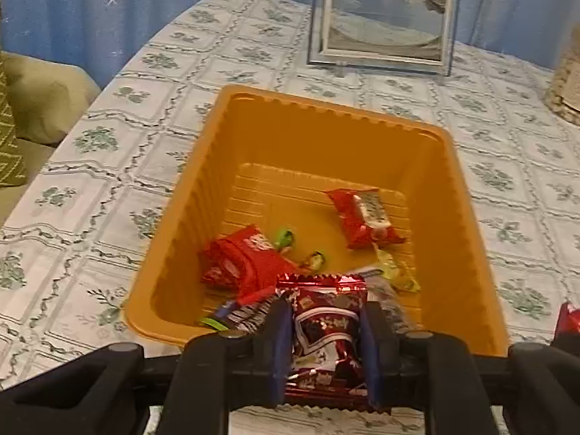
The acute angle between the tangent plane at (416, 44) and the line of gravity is 22 degrees.
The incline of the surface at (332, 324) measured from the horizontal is 16 degrees.
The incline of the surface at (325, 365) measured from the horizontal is 31 degrees.
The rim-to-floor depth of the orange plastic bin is 6.3 cm.
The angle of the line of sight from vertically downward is 48 degrees.
